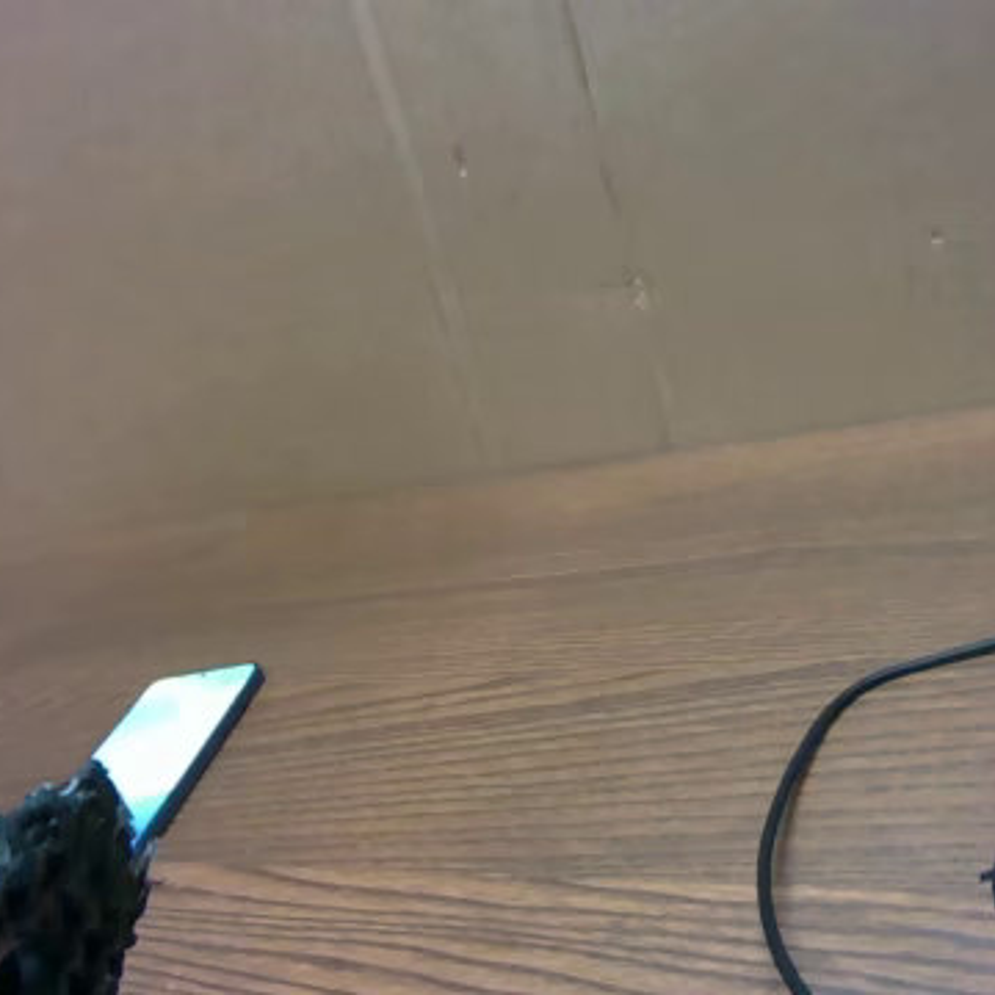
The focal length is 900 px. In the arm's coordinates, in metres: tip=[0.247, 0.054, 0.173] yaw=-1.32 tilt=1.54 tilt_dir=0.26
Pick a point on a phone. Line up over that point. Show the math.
Phone: at (161, 747)
Spot straight below the gripper: below the image
Gap right in the image ≈ -0.284 m
Gap up in the image ≈ 0.290 m
Image right, in the arm's axes = (cos(yaw), sin(yaw)) = (cos(-1.32), sin(-1.32)) = (0.248, -0.969)
Image up, in the arm's axes = (-sin(yaw), cos(yaw)) = (0.969, 0.248)
Move = gap right * image right + gap up * image up = -0.284 * (0.248, -0.969) + 0.290 * (0.969, 0.248) = (0.211, 0.347) m
Goal = tip + move = (0.247, 0.054) + (0.211, 0.347) = (0.458, 0.401) m
Length of the move = sqrt(0.211^2 + 0.347^2) = 0.406 m
Already lined up (within 0.02 m)? 0.406 >= 0.02, so no
